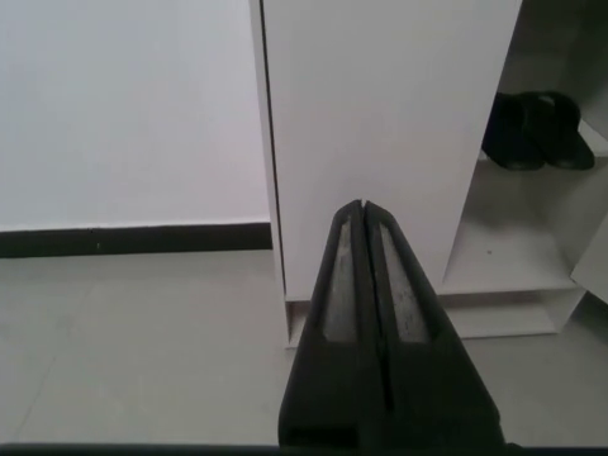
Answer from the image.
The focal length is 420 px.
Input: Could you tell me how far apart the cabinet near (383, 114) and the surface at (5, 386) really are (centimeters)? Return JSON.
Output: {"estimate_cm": 72.3}
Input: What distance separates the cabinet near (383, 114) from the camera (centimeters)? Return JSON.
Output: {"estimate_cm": 42.7}
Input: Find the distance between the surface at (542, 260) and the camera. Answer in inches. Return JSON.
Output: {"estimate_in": 26.5}
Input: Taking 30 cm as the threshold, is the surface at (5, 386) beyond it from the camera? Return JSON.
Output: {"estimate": true}
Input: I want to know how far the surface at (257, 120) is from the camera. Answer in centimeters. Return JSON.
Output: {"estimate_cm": 71.4}
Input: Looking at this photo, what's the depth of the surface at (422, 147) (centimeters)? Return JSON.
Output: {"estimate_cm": 45.6}
